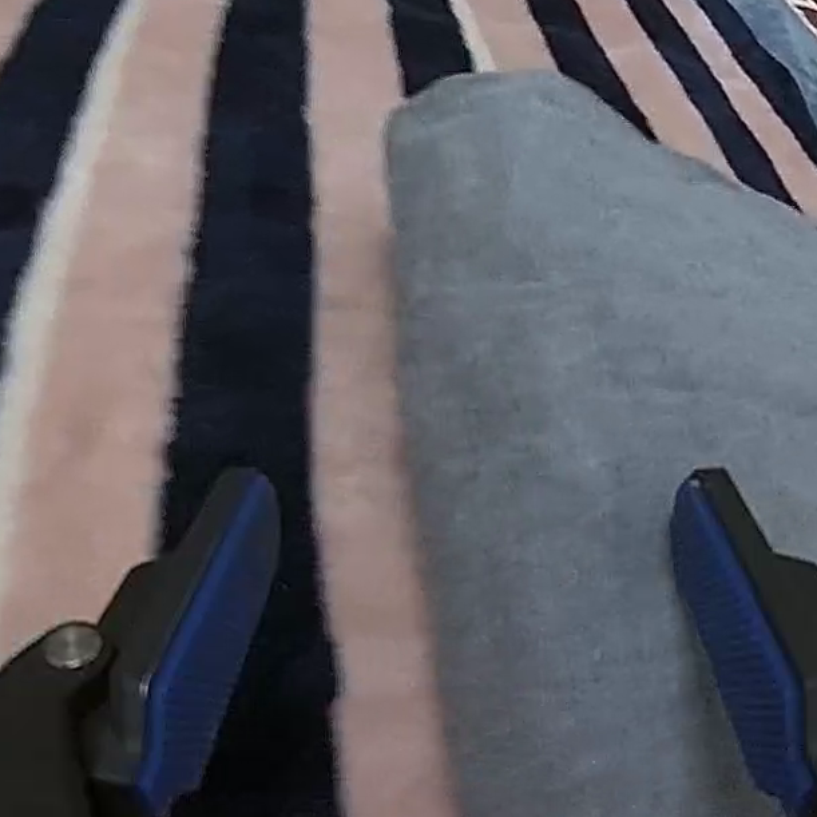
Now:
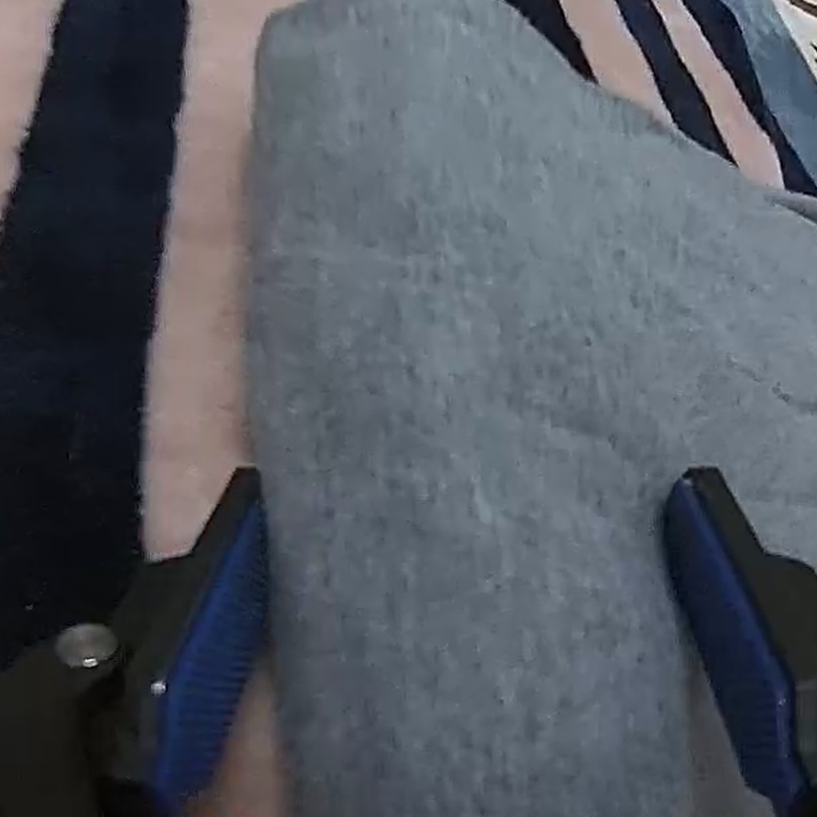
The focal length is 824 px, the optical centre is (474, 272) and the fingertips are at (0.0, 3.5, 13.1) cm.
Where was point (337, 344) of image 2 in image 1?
[475, 353]
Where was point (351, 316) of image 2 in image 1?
[483, 332]
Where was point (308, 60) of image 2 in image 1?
[428, 142]
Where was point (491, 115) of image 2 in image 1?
[579, 172]
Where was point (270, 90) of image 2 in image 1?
[400, 171]
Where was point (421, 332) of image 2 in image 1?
[540, 338]
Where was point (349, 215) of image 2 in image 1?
[475, 258]
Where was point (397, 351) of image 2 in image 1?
[523, 353]
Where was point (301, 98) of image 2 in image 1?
[426, 172]
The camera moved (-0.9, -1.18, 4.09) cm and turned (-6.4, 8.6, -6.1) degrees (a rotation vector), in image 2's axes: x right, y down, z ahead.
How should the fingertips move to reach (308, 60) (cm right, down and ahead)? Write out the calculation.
In image 1: (428, 142)
Lens distortion: too large to triangulate
Estimated depth ≈ 15.9 cm
Right of the camera = (x - centre x) × depth / focal length = (308 - 474) × 15.9 / 824 = -3.2 cm
Down from the camera = (y - centre y) × depth / focal length = (60 - 272) × 15.9 / 824 = -4.1 cm
From the fingertips = (right, down, depth) - fingertips = (-3.2, -4.1, 15.9) - (0.0, 3.5, 13.1) = (-3.2, -7.6, 2.8) cm
If I closed now, would that point be between the fingertips? no
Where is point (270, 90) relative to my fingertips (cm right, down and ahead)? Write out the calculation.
In image 1: (400, 171)
Lens distortion: too large to triangulate
Estimated depth ≈ 15.9 cm
Right of the camera ≈ -4.1 cm
Down from the camera ≈ -3.7 cm
From the fingertips = (right, down, depth) - fingertips = (-4.1, -3.7, 15.9) - (0.0, 3.5, 13.1) = (-4.1, -7.2, 2.8) cm
If I closed now, would that point be between the fingertips? no
